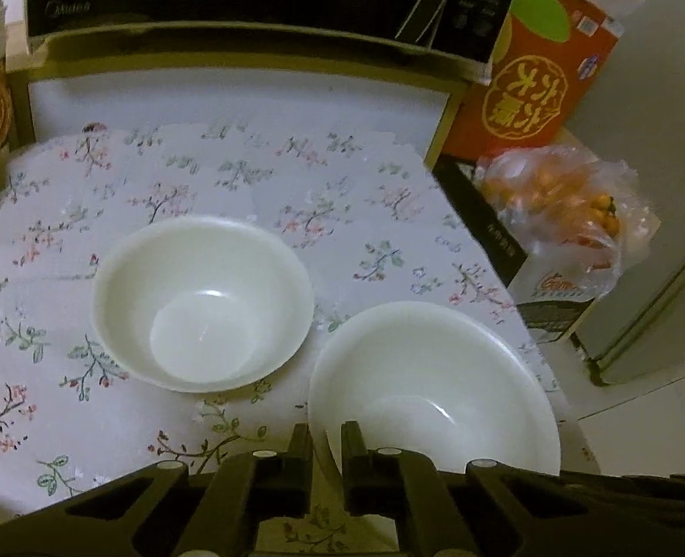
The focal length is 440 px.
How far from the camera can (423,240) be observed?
1.146ft

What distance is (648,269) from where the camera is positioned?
600 millimetres

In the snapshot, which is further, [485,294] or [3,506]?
[485,294]

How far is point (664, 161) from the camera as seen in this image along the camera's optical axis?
53.5cm

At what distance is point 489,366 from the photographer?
19.3 cm

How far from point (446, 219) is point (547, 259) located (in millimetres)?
242

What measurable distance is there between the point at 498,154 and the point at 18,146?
0.668 metres

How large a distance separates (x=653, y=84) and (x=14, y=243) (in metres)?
0.825

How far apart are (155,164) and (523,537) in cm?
36.7

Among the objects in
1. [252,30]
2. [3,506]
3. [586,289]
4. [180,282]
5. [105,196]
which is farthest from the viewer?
[586,289]

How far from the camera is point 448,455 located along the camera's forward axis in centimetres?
18.4

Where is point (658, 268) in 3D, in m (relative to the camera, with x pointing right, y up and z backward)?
(0.523, 0.034, -0.581)

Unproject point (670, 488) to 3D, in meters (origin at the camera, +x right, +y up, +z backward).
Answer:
(0.128, -0.074, -0.116)

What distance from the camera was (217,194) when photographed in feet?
1.077

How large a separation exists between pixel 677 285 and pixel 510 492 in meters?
0.699

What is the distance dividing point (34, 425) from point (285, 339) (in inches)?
5.52

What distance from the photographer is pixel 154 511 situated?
66 mm

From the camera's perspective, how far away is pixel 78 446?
0.560 feet

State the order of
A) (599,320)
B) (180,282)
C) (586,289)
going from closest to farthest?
(180,282), (586,289), (599,320)

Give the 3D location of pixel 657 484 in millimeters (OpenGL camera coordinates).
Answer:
(121, -73, -119)

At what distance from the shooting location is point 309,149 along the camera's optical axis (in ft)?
1.355

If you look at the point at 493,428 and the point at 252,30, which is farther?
the point at 252,30

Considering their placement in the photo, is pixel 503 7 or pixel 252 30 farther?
pixel 252 30
